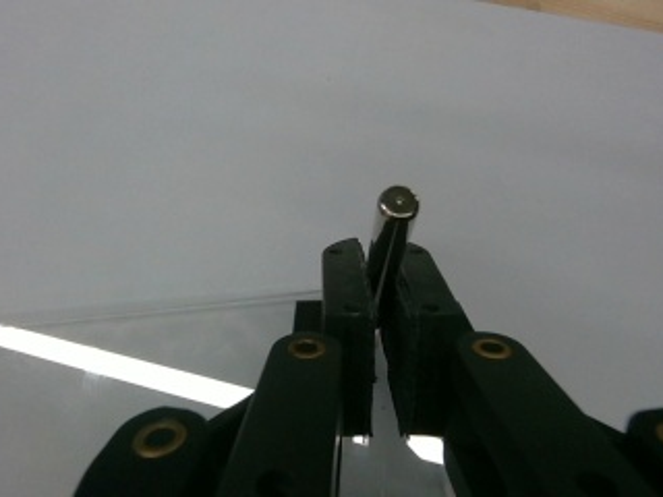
the surface at 390,85 to the corner pin at 396,212 depth separation (mm) = 96
the surface at 94,371 to the surface at 533,396 depth separation (mm) = 60
the surface at 450,75 to the surface at 446,237 depth separation (mm) = 34
lens-to-surface at 15,160 distance (mm) = 154
spatial distance the corner pin at 396,212 to the surface at 94,371 (mm) = 96
3D dist the surface at 533,396 to the surface at 450,75 (mm) = 144
camera depth of the surface at 154,168 (mm) = 153
